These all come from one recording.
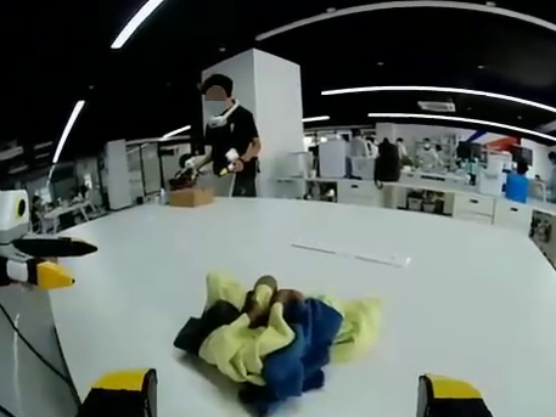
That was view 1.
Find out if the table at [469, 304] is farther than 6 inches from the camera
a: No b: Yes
b

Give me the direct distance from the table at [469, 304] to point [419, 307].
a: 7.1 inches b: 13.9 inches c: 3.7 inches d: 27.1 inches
c

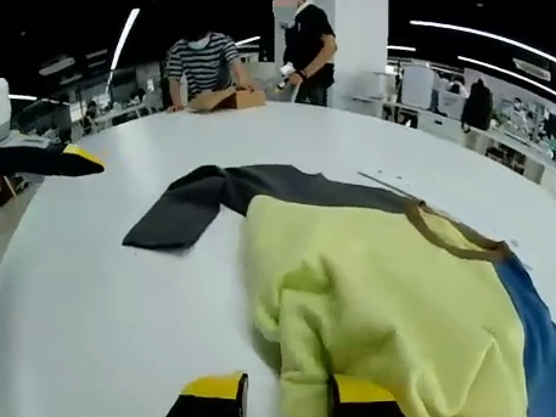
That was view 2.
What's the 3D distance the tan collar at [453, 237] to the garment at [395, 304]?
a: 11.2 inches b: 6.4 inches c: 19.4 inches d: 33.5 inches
b

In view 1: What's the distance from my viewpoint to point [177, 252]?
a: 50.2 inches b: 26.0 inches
b

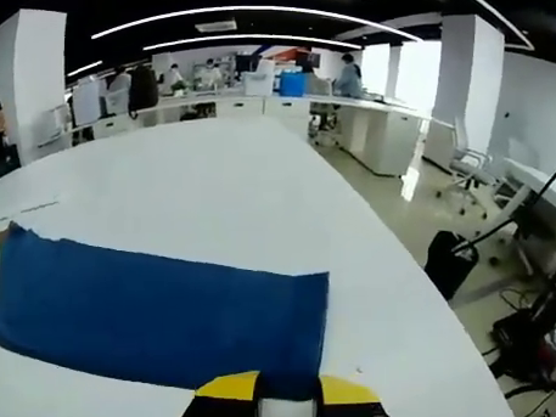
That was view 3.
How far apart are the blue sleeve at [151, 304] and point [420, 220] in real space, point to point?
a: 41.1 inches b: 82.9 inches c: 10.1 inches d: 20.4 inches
b

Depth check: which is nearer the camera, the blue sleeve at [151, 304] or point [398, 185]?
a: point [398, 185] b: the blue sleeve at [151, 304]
b

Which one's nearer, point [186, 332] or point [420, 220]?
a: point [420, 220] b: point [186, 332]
b

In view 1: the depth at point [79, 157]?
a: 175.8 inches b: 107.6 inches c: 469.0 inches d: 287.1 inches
a

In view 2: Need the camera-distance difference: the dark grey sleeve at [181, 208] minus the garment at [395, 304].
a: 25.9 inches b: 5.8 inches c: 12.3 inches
b

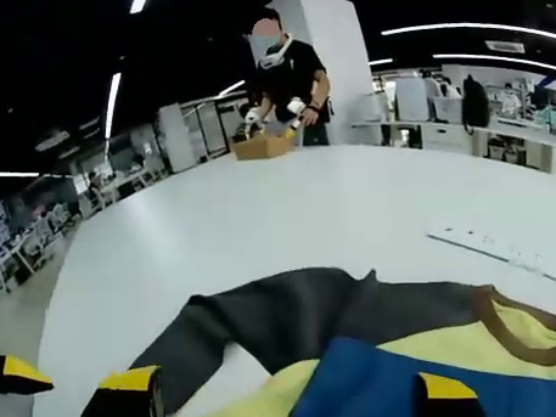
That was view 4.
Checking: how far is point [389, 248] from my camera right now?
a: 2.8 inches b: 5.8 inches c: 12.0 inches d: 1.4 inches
c

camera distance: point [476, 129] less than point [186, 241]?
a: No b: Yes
a

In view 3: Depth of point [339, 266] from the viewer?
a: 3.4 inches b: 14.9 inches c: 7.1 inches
c

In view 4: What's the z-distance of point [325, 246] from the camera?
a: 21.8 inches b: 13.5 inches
b

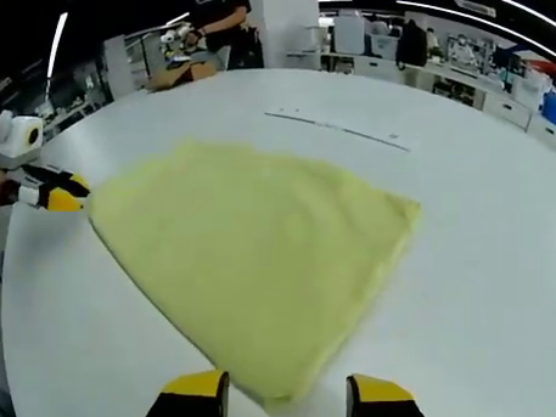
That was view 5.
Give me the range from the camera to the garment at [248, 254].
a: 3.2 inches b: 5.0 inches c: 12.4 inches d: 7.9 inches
d

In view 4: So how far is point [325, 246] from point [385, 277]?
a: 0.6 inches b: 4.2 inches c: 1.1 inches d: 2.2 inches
b

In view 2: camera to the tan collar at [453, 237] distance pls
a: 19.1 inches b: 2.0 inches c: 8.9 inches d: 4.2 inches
c

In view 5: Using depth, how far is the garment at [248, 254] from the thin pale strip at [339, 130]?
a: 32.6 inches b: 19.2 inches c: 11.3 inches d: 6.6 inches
c

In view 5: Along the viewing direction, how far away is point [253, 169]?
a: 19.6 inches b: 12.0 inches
b

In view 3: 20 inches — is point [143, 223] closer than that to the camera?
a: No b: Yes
b

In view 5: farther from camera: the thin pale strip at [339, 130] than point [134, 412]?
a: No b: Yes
b

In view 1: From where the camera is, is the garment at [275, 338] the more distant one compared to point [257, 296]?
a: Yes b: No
b

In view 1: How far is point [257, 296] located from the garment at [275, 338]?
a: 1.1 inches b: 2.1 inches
b

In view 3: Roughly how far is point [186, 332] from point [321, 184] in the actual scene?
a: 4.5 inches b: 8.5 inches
b

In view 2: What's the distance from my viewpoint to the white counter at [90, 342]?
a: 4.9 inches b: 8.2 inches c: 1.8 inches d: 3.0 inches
a

